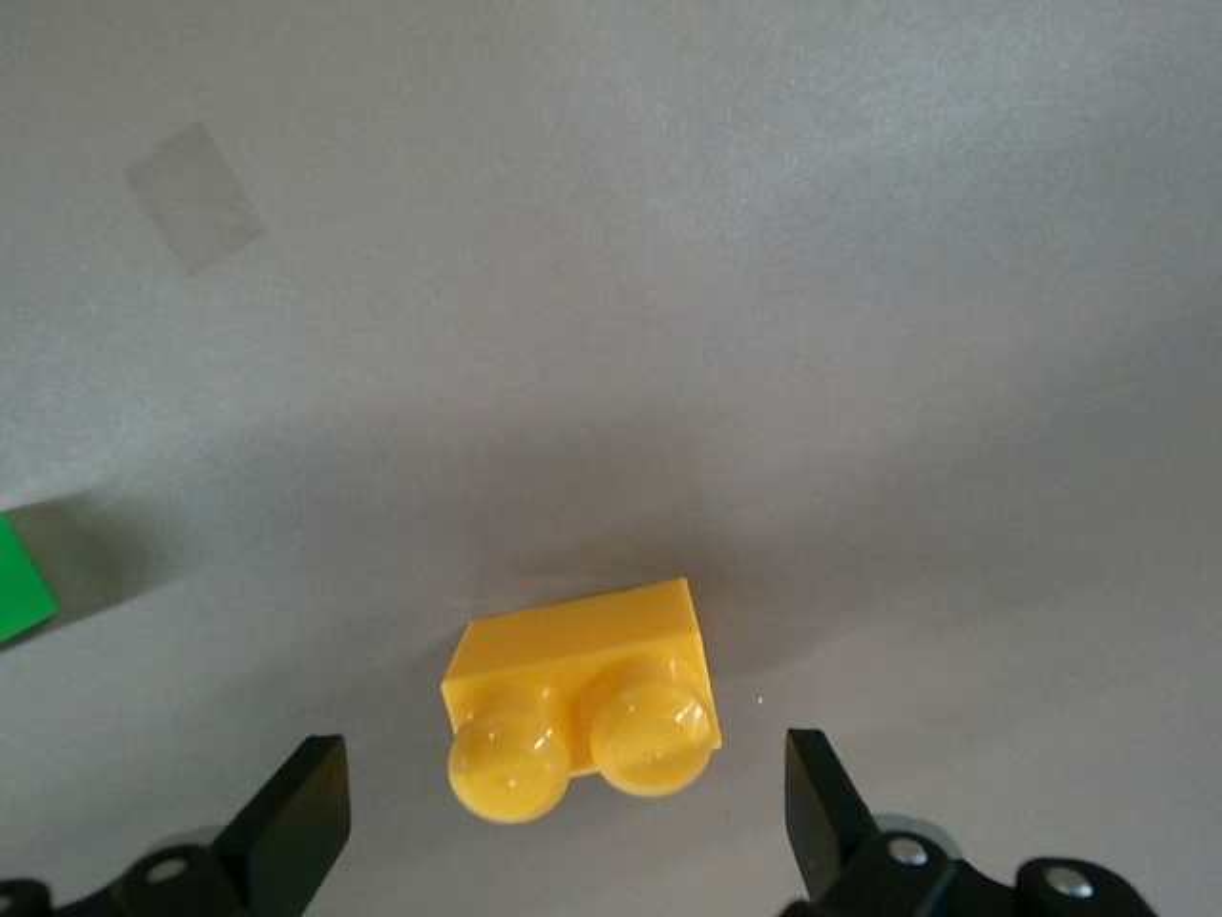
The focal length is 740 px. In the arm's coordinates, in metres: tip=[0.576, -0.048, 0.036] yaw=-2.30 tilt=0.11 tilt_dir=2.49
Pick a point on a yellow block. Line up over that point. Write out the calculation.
Yellow block: at (569, 688)
Where the gripper would land: (570, 746)
Offset right in the picture ≈ 0.000 m
Offset up in the picture ≈ 0.008 m
Picture right, in the arm's axes = (cos(yaw), sin(yaw)) = (cos(-2.30), sin(-2.30)) = (-0.666, -0.746)
Picture up, in the arm's axes = (-sin(yaw), cos(yaw)) = (0.746, -0.666)
Move = offset right * picture right + offset up * picture up = 0.000 * (-0.666, -0.746) + 0.008 * (0.746, -0.666) = (0.006, -0.005) m
Target = tip + move = (0.576, -0.048) + (0.006, -0.005) = (0.582, -0.053) m
Distance to move = sqrt(0.006^2 + (-0.005)^2) = 0.008 m
Lined up before moving (within 0.02 m)? 0.008 < 0.02, so yes
